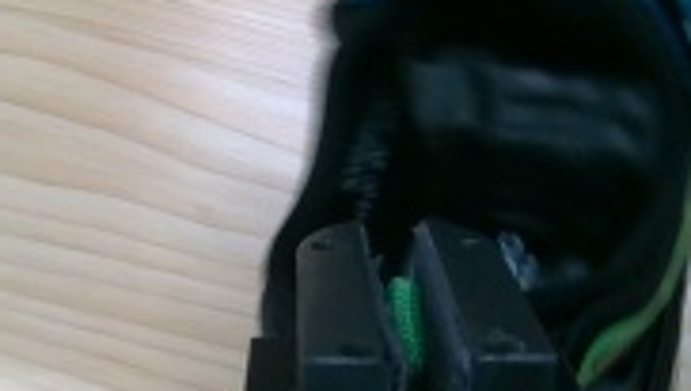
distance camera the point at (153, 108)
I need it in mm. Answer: 214mm from the camera.
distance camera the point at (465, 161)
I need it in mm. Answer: 123mm from the camera.
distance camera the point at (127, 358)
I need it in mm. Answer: 194mm from the camera.
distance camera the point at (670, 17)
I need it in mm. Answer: 115mm from the camera.
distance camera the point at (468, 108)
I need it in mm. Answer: 123mm from the camera.
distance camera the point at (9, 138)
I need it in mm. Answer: 211mm from the camera.
